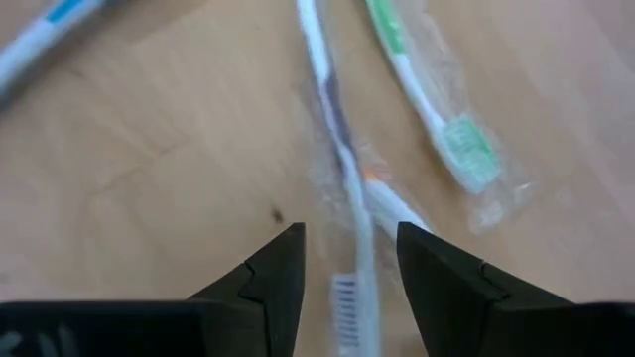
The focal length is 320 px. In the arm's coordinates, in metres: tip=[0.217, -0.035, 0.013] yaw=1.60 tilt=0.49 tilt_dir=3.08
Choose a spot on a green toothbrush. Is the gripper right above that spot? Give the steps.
Green toothbrush: at (427, 99)
Where the gripper would land: (342, 232)
Offset right in the image ≈ 0.038 m
Offset up in the image ≈ 0.057 m
Image right, in the arm's axes = (cos(yaw), sin(yaw)) = (cos(1.60), sin(1.60)) = (-0.029, 1.000)
Image up, in the arm's axes = (-sin(yaw), cos(yaw)) = (-1.000, -0.029)
Move = offset right · image right + offset up · image up = 0.038 · (-0.029, 1.000) + 0.057 · (-1.000, -0.029) = (-0.058, 0.036) m
New position = tip + move = (0.217, -0.035) + (-0.058, 0.036) = (0.159, 0.001) m
Length of the move = √((-0.058)² + 0.036²) = 0.068 m
Lined up (within 0.02 m)? 0.068 ≥ 0.02, so no
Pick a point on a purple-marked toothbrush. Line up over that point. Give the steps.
Purple-marked toothbrush: at (348, 174)
Where the gripper would land: (342, 232)
Offset right in the image ≈ 0.003 m
Offset up in the image ≈ 0.024 m
Image right, in the arm's axes = (cos(yaw), sin(yaw)) = (cos(1.60), sin(1.60)) = (-0.029, 1.000)
Image up, in the arm's axes = (-sin(yaw), cos(yaw)) = (-1.000, -0.029)
Move = offset right · image right + offset up · image up = 0.003 · (-0.029, 1.000) + 0.024 · (-1.000, -0.029) = (-0.024, 0.002) m
New position = tip + move = (0.217, -0.035) + (-0.024, 0.002) = (0.193, -0.033) m
Length of the move = √((-0.024)² + 0.002²) = 0.024 m
Lined up to begin with (within 0.02 m)? 0.024 ≥ 0.02, so no
